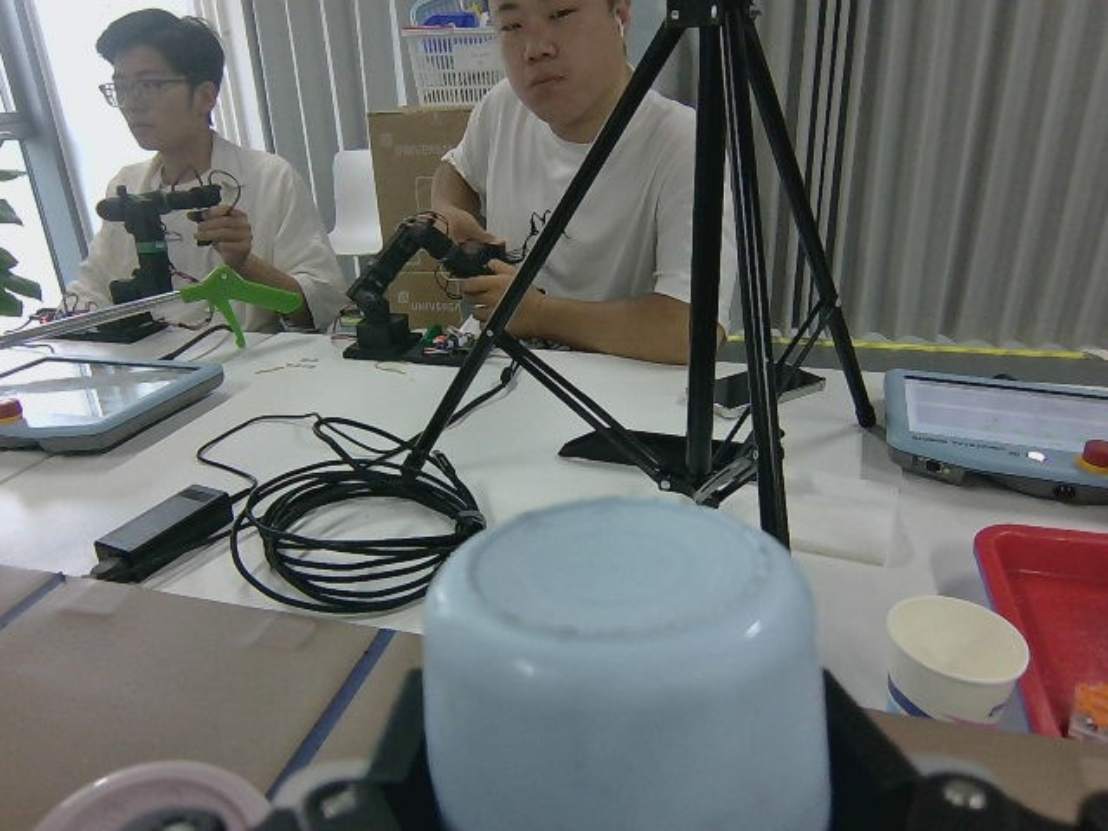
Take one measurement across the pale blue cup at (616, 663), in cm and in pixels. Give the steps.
True size ≈ 5.5 cm
Opposite edges: (423, 663), (819, 663)
Apparent size = 819 - 423 = 396 px
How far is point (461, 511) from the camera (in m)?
0.704
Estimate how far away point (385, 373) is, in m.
1.077
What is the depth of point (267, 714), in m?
0.418
